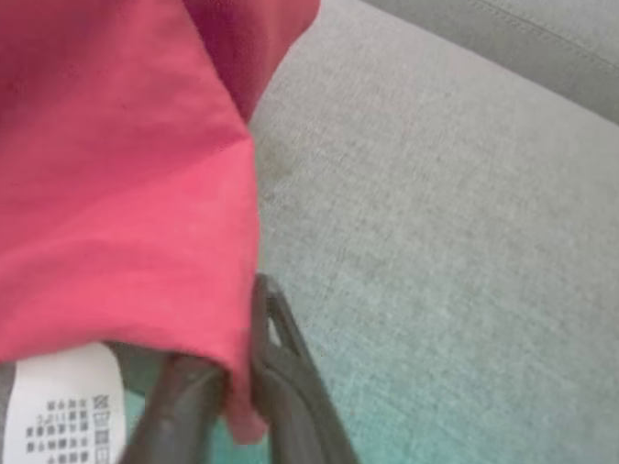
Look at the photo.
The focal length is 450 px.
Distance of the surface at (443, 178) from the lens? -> roughly 18.5 cm
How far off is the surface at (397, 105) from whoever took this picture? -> roughly 20.8 cm
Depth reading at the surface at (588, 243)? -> roughly 18.8 cm
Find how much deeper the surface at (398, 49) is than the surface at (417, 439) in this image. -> roughly 12.8 cm
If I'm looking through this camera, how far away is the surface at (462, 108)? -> roughly 22.5 cm
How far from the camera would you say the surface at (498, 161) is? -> roughly 20.4 cm
